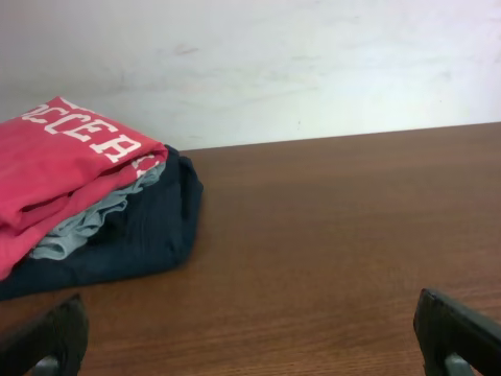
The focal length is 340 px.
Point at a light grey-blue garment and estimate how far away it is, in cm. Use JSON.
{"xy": [75, 226], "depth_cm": 32.6}
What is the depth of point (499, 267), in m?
0.329
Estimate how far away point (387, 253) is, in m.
0.357
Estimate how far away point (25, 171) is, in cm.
30.4
